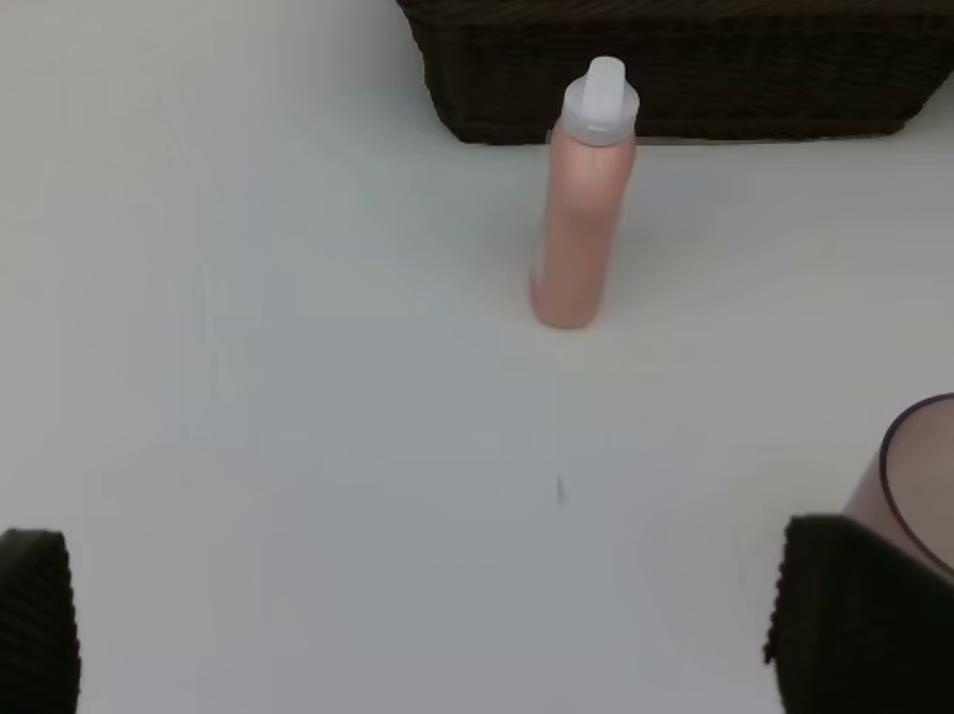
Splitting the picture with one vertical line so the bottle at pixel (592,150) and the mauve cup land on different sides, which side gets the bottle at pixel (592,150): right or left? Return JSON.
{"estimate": "left"}

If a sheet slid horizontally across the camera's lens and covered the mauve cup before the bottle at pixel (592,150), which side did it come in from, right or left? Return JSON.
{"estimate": "right"}

